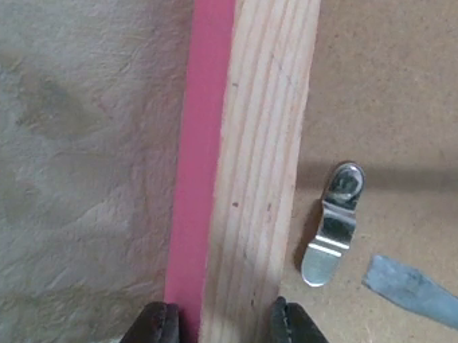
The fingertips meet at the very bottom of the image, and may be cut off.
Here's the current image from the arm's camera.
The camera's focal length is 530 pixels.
| side offset from the jaws to the small metal clip | 2.1 centimeters to the right. |
| camera range to the small metal clip | 9.9 centimeters. |
| Vertical fingertip aim correction toward the small metal clip (wrist cam) | Up. |
